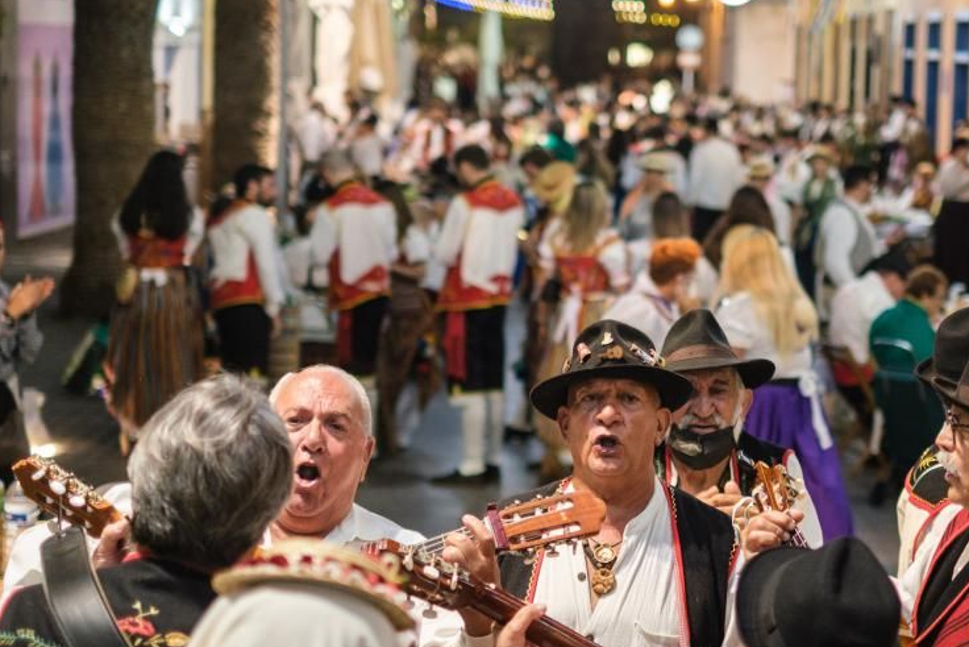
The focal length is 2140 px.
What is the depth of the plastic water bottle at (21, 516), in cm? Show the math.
Opposite edges: (11, 483), (12, 558)
Physical size ≈ 25.0 cm
Size in pixels = √((12 - 11)² + (558 - 483)²) = 75 px
Depth = focal length · physical size / size in pixels = 2140 · 25.0 / 75 = 713.3 cm
